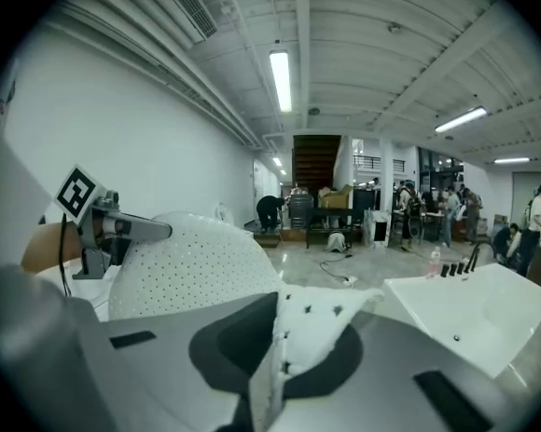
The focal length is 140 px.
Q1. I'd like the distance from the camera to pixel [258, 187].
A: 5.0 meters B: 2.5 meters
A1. A

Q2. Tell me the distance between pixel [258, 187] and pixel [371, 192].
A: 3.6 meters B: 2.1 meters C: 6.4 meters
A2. A

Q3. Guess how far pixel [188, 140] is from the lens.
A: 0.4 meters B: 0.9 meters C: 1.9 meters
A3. C

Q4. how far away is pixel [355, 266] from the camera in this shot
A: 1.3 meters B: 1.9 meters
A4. B

